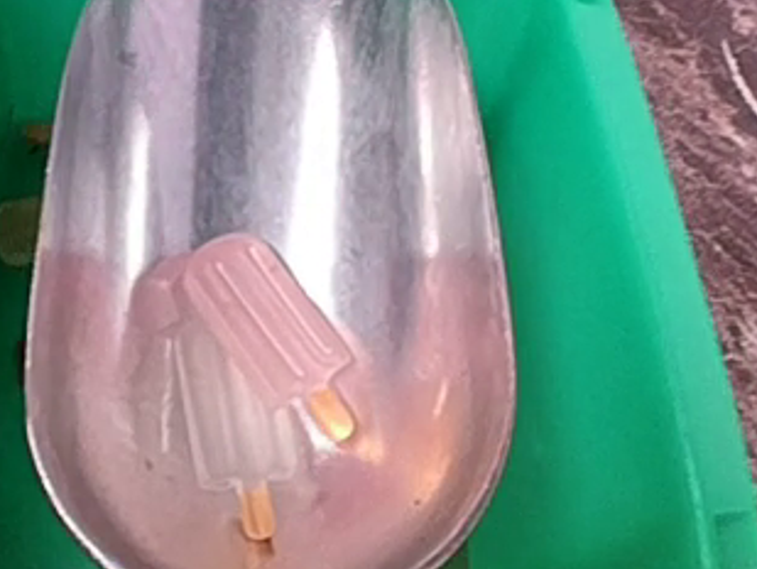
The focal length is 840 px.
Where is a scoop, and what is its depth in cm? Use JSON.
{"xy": [268, 94], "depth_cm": 11.8}
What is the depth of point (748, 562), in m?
0.078
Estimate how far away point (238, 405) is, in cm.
9.8
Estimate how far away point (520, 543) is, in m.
0.122
